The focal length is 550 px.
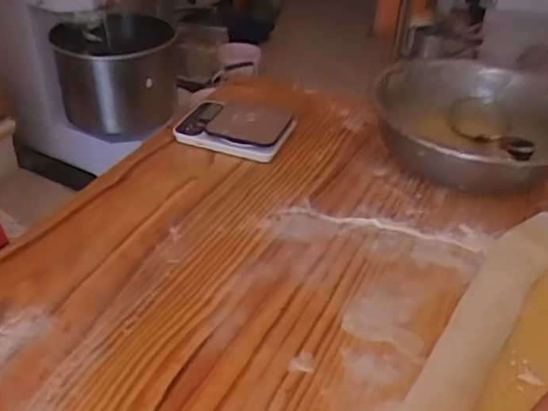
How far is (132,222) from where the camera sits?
0.741 meters

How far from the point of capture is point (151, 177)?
79.6 centimetres

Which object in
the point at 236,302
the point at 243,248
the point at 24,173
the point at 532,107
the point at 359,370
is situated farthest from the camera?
the point at 24,173

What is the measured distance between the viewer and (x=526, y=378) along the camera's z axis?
55.8cm

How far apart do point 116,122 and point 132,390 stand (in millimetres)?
1047

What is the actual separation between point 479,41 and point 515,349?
1.093m

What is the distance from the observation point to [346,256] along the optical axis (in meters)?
0.687

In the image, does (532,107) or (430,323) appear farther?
(532,107)

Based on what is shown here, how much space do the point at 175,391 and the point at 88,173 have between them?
1.144m

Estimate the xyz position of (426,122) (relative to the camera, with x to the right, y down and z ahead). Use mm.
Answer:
(220, -120, 813)

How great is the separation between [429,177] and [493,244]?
128 mm

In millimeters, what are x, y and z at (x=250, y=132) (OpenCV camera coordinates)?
(-37, -111, 837)

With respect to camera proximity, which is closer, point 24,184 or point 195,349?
point 195,349

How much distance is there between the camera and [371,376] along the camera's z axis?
56.6cm

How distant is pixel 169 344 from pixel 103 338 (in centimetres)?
7.5

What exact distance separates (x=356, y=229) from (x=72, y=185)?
1.139 metres

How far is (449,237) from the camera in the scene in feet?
2.311

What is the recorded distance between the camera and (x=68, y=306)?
62.9cm

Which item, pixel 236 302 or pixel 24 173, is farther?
pixel 24 173

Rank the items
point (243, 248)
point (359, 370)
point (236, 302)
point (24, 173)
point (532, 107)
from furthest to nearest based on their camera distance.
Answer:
point (24, 173) > point (532, 107) > point (243, 248) > point (236, 302) > point (359, 370)

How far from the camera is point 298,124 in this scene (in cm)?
81.2

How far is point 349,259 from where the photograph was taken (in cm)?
68.5

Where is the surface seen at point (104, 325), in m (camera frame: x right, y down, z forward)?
(-0.193, 0.137, 0.611)
